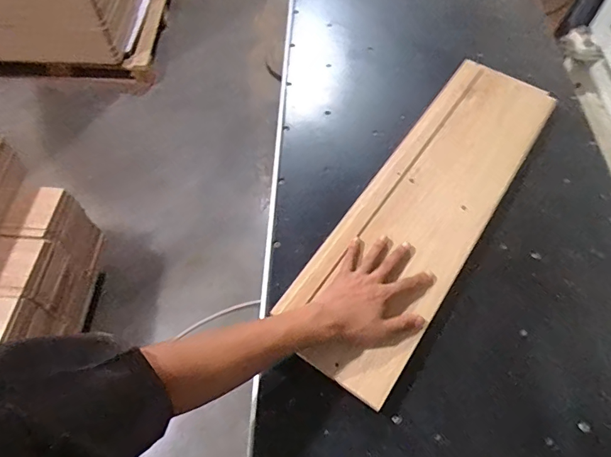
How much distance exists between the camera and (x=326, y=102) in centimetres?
86.8

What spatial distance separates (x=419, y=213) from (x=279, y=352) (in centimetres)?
32.4

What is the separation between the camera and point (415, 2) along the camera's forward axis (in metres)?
1.02

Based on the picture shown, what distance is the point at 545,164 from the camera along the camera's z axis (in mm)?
770

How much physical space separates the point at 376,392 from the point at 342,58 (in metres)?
0.69

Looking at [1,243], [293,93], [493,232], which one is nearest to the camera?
[493,232]

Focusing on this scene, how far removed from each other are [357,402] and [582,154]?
0.60 meters

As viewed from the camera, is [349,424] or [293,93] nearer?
[349,424]

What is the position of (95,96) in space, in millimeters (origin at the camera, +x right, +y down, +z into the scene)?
(-979, -616, 2054)

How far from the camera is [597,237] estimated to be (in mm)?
720

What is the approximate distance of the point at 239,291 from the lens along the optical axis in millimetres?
1605

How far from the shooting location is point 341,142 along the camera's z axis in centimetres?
82.5

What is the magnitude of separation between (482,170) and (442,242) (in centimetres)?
16.3

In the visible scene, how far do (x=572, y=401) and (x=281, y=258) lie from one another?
437 mm

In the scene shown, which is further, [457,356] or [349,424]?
[457,356]

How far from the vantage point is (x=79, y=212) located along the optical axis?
1362mm

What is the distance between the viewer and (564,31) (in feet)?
4.36

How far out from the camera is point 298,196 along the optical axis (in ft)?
2.44

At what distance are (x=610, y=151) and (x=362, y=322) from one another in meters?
1.01

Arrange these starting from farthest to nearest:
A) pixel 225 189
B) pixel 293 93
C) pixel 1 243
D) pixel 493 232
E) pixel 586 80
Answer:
pixel 225 189, pixel 586 80, pixel 1 243, pixel 293 93, pixel 493 232

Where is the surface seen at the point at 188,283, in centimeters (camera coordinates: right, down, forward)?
(-42.4, 20.0, 160.5)

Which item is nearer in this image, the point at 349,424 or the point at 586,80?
the point at 349,424

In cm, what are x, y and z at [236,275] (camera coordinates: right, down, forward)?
(-25.3, 17.3, 160.9)
